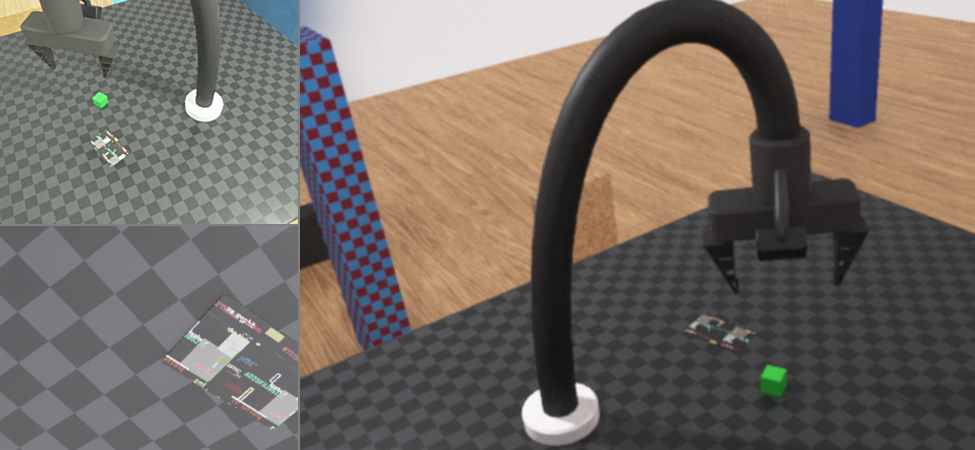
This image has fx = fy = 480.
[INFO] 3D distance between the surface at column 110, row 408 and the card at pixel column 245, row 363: 84 mm
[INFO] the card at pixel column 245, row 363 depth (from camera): 271 mm
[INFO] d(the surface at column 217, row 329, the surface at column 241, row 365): 28 mm
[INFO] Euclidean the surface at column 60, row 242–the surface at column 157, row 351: 81 mm
